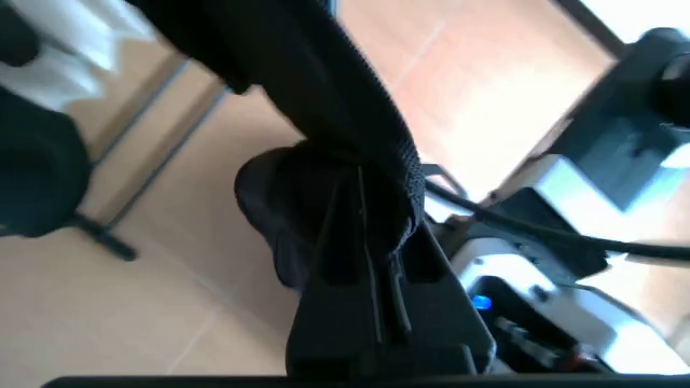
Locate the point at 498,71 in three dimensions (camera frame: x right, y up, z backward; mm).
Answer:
(594, 467, -1347)

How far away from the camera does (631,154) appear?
40.1cm

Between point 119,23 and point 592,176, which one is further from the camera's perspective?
point 119,23

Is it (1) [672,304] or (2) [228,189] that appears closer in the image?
(2) [228,189]

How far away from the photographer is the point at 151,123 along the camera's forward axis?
119.2cm

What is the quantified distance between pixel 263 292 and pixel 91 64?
907 millimetres

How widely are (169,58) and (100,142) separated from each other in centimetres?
36.5

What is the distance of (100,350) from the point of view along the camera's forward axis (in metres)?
1.162

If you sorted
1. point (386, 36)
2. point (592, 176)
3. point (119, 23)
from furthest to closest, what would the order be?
point (386, 36) > point (119, 23) > point (592, 176)

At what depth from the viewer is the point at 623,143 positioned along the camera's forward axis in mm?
401

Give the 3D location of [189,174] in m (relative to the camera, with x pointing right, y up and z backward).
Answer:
(-0.528, 0.067, -1.208)

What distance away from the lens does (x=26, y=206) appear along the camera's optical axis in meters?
0.439

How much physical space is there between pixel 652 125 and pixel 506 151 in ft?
3.236

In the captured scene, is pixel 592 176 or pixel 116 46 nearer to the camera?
pixel 592 176

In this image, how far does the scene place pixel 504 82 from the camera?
1350mm

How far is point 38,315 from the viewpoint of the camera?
114.5 centimetres

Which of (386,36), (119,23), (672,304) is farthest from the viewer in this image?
(672,304)

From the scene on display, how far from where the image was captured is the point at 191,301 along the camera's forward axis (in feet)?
3.945

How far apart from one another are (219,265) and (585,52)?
1.619m

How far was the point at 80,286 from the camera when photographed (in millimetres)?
1161

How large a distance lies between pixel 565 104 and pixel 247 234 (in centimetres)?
130.8

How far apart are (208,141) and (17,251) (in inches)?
27.89

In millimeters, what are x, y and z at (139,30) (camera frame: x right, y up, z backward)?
(-672, 538, -1156)
